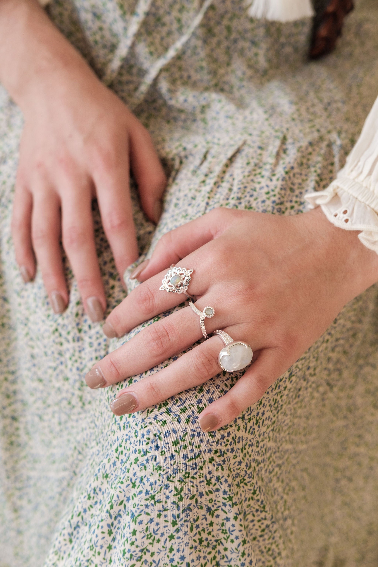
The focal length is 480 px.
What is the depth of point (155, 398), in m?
0.23
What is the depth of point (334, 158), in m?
0.32
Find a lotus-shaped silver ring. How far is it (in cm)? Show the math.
Position in the image: (177, 280)
Endpoints: (161, 290), (193, 270)
Size in the image = sqrt((193 - 161)^2 + (290 - 270)^2) = 38 px
Real size ≈ 1.9 cm
Distance from the camera = focal length * real size / size in the image = 480 * 1.9 / 38 = 24.0 cm
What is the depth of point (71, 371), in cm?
30.4
